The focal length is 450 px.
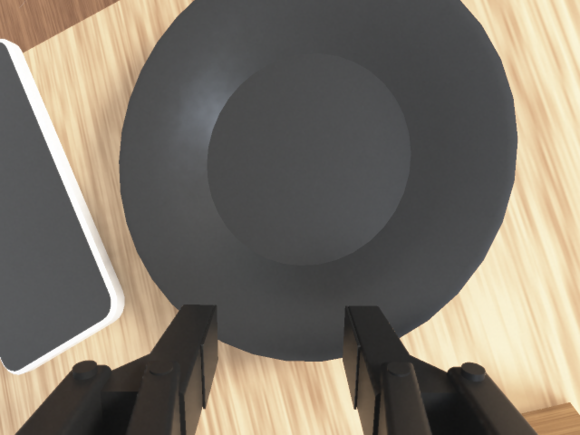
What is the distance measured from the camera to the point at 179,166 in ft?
0.621

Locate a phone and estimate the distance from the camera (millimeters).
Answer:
(44,235), 213 millimeters

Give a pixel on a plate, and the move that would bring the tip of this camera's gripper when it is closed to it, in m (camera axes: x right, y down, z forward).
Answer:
[317, 164], offset (0.013, -0.053, 0.048)

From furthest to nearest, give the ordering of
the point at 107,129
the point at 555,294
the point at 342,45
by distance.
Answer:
the point at 107,129 > the point at 342,45 > the point at 555,294

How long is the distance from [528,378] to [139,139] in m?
0.172

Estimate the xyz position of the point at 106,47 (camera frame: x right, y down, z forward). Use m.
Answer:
(-0.089, -0.082, 0.216)

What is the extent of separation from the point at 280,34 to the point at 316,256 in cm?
8.9

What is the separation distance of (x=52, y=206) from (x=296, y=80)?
130 mm

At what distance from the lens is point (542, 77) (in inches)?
6.08

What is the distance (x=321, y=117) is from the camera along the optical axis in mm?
175

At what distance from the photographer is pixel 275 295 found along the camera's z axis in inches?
6.76

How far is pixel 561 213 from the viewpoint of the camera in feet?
0.495

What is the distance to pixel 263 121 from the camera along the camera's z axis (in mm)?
183

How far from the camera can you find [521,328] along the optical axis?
153 mm

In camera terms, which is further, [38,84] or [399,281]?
[38,84]

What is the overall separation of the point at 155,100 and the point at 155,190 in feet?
0.124

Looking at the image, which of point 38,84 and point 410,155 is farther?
point 38,84

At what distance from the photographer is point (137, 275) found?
0.205 meters

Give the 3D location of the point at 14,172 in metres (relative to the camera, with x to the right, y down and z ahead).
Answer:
(-0.136, -0.022, 0.221)
